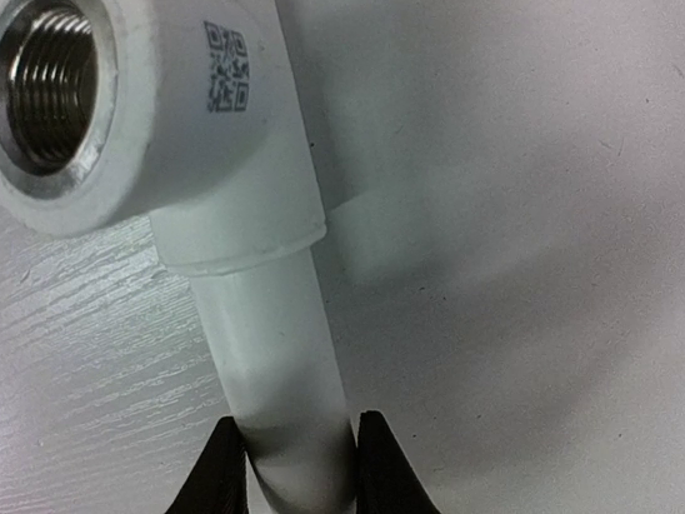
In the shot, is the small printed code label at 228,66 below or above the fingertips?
Above.
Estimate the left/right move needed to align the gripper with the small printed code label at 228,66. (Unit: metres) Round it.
0.01m to the left.
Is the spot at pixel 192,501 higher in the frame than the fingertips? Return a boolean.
False.
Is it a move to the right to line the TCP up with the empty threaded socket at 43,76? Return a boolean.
False
